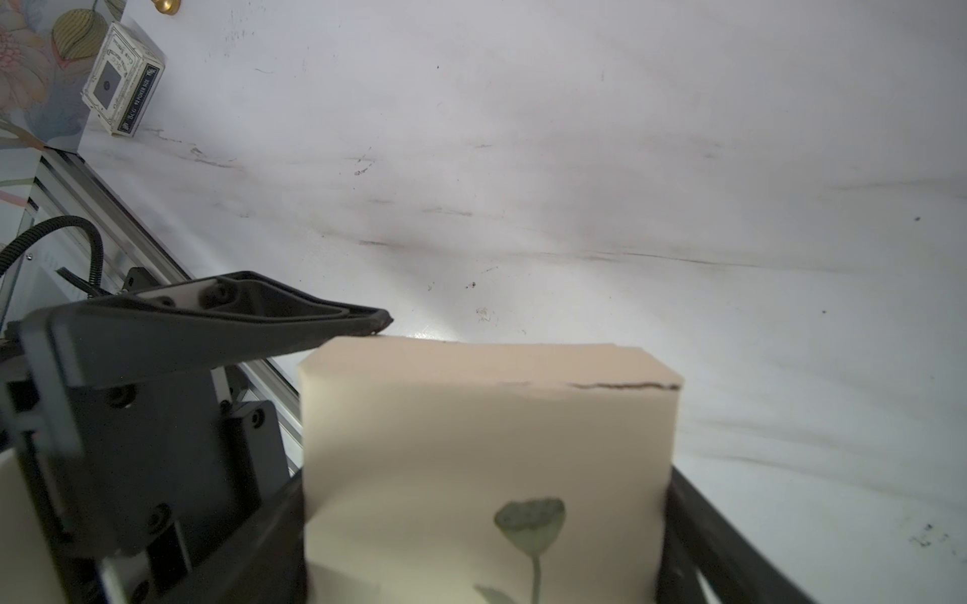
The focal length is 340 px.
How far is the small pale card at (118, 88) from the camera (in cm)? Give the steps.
Real span ≈ 9.4 cm
Endpoints: (103, 126), (139, 41)
Apparent span = sqrt((139 - 103)^2 + (126 - 41)^2) = 92 px
Depth = focal length * real span / apparent span = 340 * 9.4 / 92 = 34.7 cm
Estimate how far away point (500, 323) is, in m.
0.28
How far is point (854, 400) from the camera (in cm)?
21.7
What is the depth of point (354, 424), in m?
0.07
